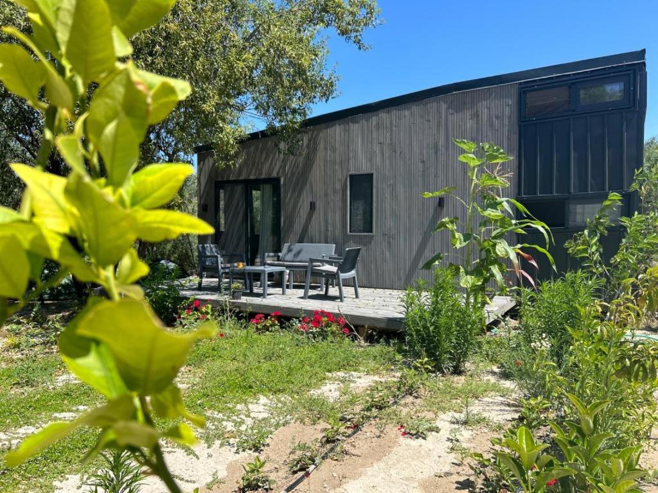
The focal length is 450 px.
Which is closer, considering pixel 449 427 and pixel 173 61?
pixel 449 427

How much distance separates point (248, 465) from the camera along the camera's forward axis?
2.33 metres

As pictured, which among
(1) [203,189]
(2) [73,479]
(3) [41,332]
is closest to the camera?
(2) [73,479]

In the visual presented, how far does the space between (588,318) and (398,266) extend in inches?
239

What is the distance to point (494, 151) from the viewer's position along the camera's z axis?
4246mm

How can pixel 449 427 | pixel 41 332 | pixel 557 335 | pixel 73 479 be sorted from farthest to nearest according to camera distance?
pixel 41 332
pixel 557 335
pixel 449 427
pixel 73 479

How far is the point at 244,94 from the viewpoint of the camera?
782 cm

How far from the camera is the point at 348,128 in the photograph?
870cm

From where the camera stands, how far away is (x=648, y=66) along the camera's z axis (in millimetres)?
6320

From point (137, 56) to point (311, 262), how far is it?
12.4 ft

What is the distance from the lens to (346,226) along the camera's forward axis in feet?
28.6

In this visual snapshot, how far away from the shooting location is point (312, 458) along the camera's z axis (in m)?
2.52

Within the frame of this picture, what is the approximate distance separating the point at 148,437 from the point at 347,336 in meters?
5.40

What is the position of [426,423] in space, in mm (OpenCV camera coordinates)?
(645, 1177, 3010)

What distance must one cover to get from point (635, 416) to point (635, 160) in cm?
535

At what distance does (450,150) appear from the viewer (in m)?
7.80

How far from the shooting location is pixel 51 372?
443cm

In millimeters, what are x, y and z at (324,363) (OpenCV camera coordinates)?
(-47, 1126, 4383)

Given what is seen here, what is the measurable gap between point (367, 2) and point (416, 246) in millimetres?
4827

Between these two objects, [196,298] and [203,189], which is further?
[203,189]

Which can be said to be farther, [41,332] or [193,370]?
[41,332]

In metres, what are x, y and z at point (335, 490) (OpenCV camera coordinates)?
(0.03, 1.24, 2.31)

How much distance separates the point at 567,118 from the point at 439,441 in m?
5.87
